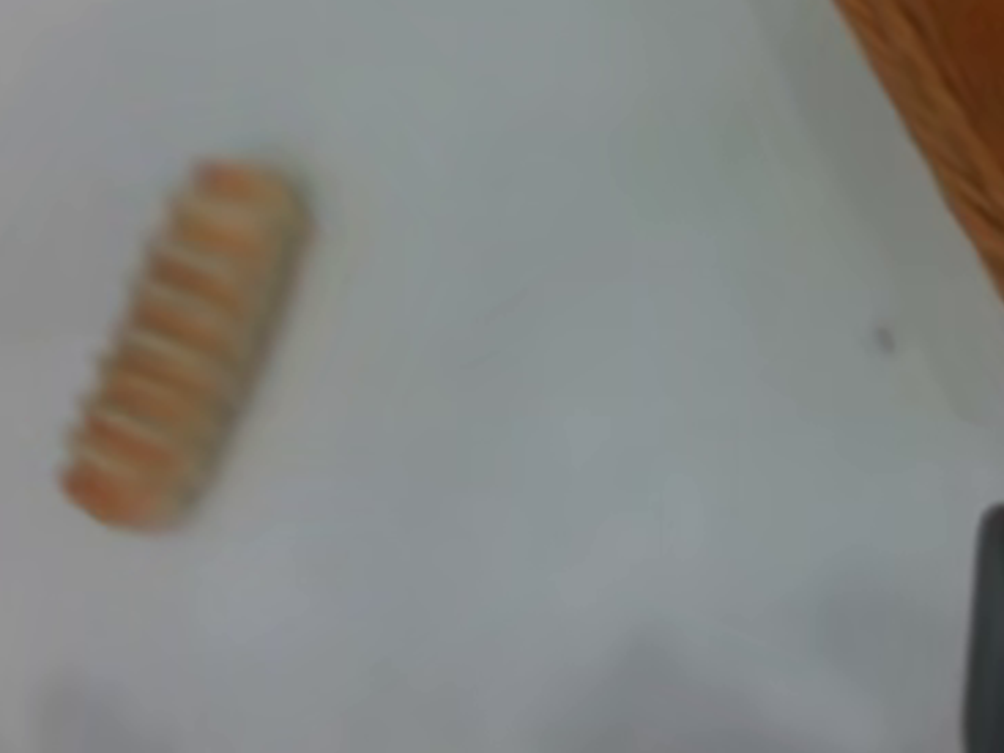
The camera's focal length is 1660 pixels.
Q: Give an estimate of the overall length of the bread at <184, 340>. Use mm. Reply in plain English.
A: Estimated 144 mm.
